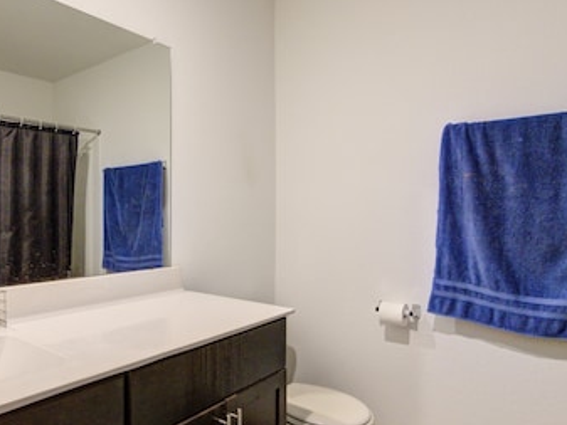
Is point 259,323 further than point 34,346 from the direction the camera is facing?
Yes

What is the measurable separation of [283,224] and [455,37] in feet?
3.89

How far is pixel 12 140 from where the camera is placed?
1240 mm

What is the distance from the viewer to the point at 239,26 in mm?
2220

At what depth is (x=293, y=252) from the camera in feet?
8.00

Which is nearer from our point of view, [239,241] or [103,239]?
[103,239]

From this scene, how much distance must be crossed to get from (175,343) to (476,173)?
4.86 feet

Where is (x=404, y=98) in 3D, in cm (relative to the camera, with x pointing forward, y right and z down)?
(217, 53, -54)

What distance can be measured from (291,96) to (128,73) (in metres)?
1.06

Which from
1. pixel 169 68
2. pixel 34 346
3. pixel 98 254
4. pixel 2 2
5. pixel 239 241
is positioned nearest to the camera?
pixel 34 346

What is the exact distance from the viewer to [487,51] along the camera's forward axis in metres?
2.03

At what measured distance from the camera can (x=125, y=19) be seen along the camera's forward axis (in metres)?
1.59

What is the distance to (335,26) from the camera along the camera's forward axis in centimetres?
233

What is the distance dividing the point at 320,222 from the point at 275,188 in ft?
1.10

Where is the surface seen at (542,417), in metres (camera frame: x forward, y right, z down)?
(1.90, 0.97, 0.81)

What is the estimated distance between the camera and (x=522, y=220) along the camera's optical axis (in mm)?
1910

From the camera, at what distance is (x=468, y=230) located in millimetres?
1979

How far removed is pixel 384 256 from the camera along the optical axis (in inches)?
86.3

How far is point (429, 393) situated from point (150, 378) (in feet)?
5.02

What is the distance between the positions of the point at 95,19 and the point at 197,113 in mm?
603

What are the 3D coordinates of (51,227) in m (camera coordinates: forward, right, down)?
(1.35, -0.82, 0.05)

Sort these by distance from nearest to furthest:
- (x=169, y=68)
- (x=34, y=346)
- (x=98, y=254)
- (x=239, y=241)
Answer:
(x=34, y=346)
(x=98, y=254)
(x=169, y=68)
(x=239, y=241)

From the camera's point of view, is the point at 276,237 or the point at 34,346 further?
the point at 276,237
